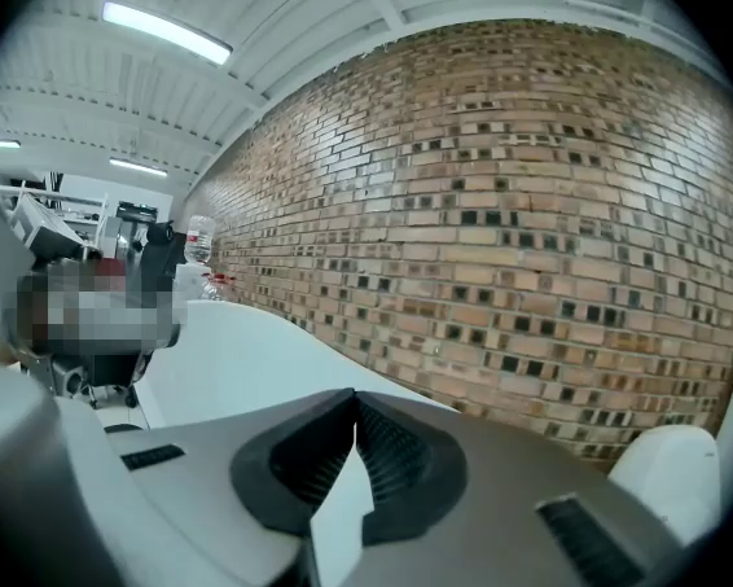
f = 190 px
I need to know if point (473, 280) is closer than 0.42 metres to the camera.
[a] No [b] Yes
a

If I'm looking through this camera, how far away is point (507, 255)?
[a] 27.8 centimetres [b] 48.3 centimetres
b

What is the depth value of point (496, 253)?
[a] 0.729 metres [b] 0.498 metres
b

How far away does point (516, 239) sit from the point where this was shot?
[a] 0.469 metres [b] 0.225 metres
a

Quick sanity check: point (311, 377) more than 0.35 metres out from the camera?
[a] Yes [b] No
a

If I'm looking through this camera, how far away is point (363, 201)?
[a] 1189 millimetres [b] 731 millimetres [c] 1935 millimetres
b

